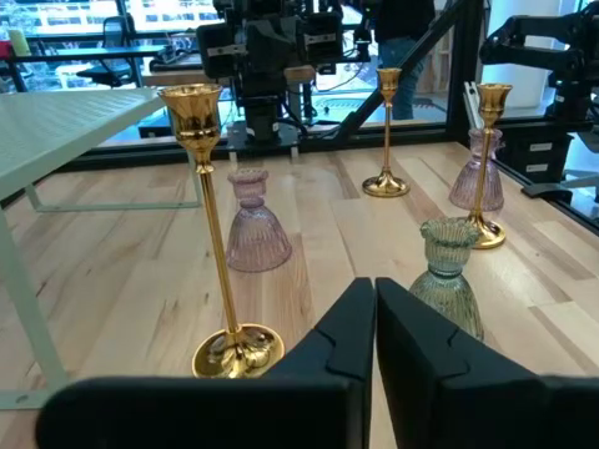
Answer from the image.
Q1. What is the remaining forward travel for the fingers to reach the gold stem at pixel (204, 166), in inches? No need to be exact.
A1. 5

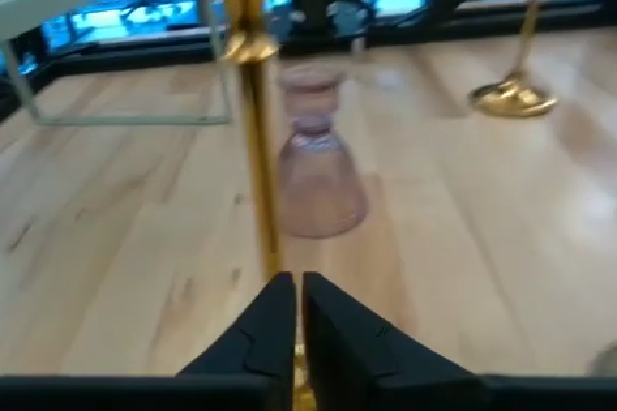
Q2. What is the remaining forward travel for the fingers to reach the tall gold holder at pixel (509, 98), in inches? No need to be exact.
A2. 11

